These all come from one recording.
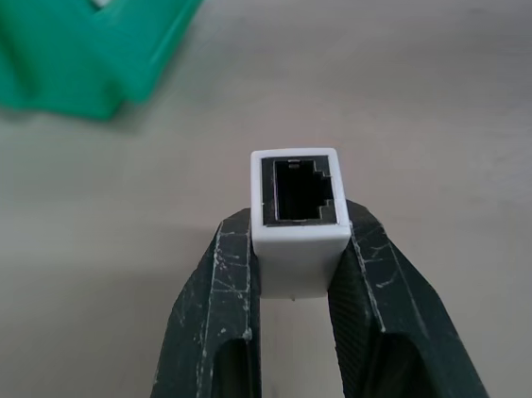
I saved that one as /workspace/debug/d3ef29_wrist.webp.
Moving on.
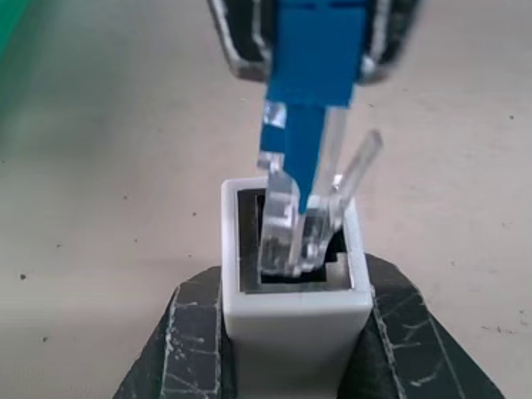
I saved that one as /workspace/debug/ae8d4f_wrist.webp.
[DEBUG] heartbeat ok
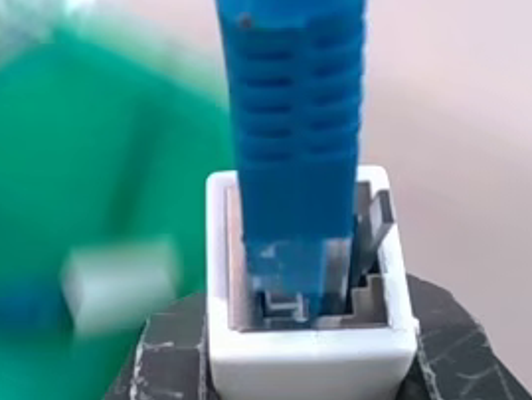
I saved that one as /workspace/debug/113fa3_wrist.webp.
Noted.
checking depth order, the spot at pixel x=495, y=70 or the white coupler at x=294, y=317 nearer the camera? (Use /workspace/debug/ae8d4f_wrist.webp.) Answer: The white coupler at x=294, y=317
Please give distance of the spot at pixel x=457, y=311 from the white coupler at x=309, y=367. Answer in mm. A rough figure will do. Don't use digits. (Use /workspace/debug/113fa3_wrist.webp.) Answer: Eighteen millimetres
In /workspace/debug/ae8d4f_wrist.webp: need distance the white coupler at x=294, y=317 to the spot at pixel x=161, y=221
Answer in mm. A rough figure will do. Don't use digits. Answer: Forty-five millimetres
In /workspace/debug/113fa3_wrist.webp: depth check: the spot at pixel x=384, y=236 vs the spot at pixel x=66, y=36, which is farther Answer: The spot at pixel x=66, y=36
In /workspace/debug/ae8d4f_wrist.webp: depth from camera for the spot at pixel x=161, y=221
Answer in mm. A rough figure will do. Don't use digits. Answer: One hundred six millimetres
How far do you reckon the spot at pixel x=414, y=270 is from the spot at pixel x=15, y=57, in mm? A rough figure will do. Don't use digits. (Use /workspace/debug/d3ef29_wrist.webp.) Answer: One hundred thirty-nine millimetres
